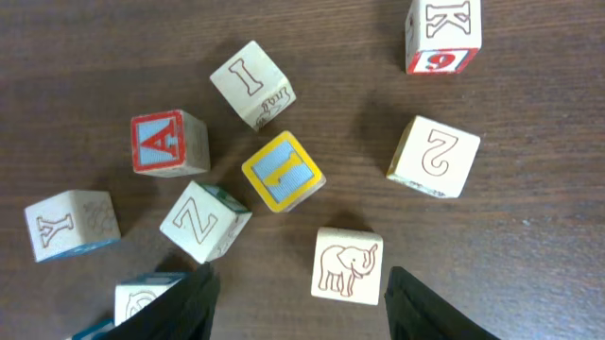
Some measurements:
**Question:** Suppose someone at the camera is told the elephant cube seen at x=347, y=265 is rightward of the block seen at x=249, y=79. Were they told the truth?
**Answer:** yes

**Question:** In a frame centered on the block seen at x=249, y=79 with image x pointing right, is the x coordinate of the elephant cube seen at x=347, y=265 positive or negative?
**Answer:** positive

